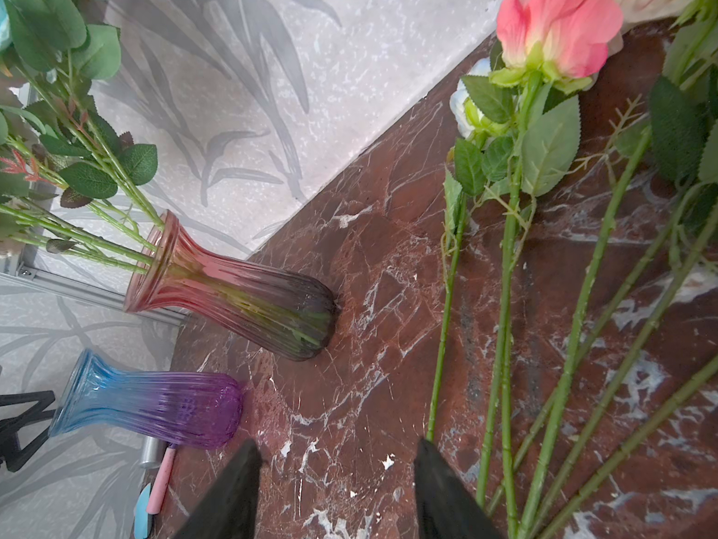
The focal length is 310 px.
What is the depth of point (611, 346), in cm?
19.7
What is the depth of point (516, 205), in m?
0.236
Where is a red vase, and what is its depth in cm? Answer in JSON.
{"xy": [274, 305], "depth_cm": 35.6}
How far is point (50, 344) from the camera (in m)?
0.743
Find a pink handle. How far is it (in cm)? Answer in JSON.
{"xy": [157, 496], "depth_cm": 58.6}
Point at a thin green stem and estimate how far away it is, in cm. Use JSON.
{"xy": [563, 390], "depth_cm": 18.1}
